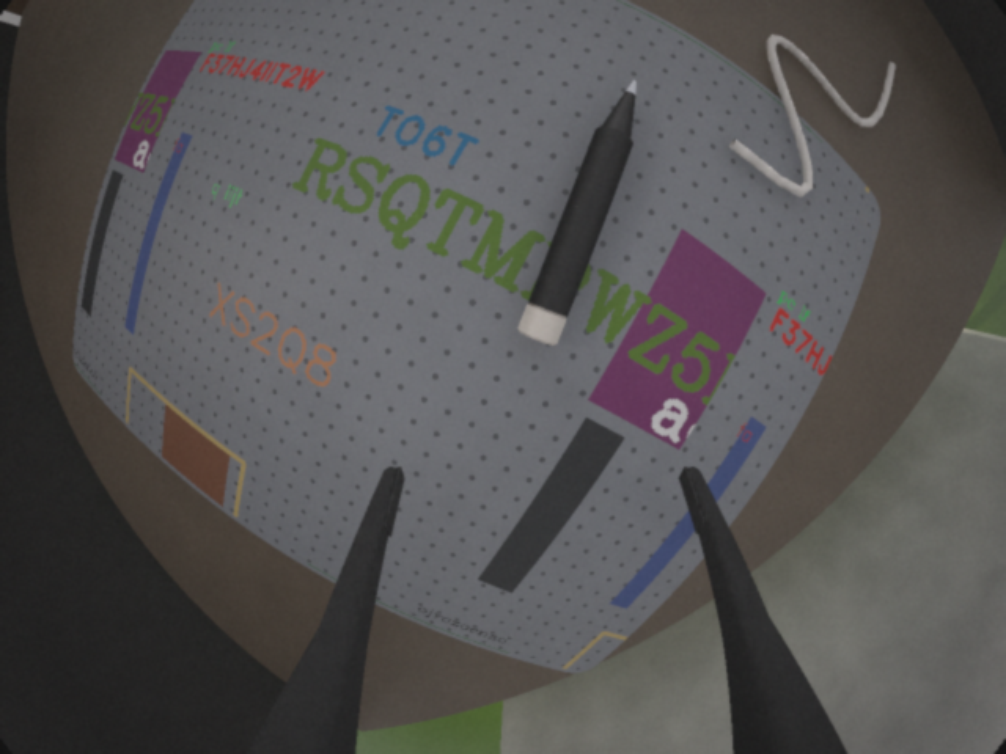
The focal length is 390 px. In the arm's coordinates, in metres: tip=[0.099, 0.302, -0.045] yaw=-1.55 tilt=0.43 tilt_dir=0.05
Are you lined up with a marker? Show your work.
Marker: pixel (580, 223)
Spot straight below the gripper: (539, 425)
Gap right in the picture ≈ 0.015 m
Gap up in the picture ≈ 0.093 m
Picture right, in the arm's axes = (cos(yaw), sin(yaw)) = (cos(-1.55), sin(-1.55)) = (0.021, -1.000)
Picture up, in the arm's axes = (-sin(yaw), cos(yaw)) = (1.000, 0.021)
Move = gap right × picture right + gap up × picture up = 0.015 × (0.021, -1.000) + 0.093 × (1.000, 0.021) = (0.093, -0.013) m
Target = tip + move = (0.099, 0.302) + (0.093, -0.013) = (0.192, 0.289) m
Distance to move = √(0.093² + (-0.013)²) = 0.094 m
Lined up (within 0.02 m)? 0.094 ≥ 0.02, so no
